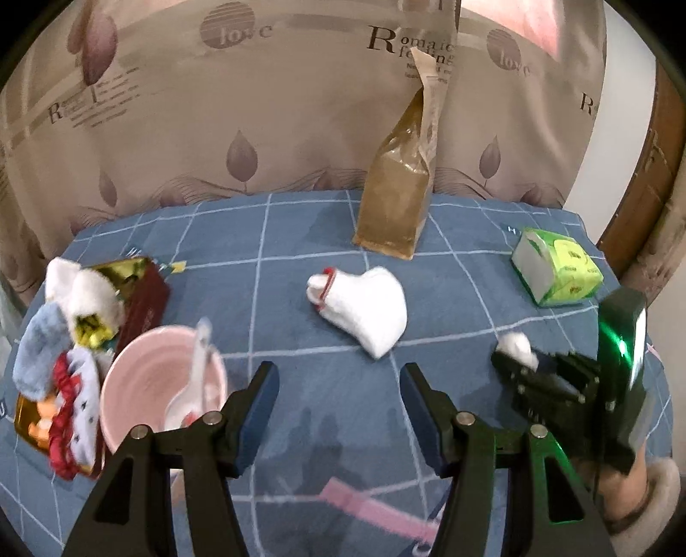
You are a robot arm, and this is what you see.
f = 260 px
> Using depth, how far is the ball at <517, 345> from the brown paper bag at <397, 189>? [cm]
19.9 centimeters
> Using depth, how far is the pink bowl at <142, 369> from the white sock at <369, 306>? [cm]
19.0 centimeters
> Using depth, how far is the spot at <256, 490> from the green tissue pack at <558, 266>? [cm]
38.3 centimeters
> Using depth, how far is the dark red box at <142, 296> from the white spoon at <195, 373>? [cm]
13.2 centimeters
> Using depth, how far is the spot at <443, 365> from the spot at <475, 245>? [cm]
21.0 centimeters
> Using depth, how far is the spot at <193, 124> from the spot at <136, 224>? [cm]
20.2 centimeters
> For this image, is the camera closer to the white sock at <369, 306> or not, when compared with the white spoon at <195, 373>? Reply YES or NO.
NO
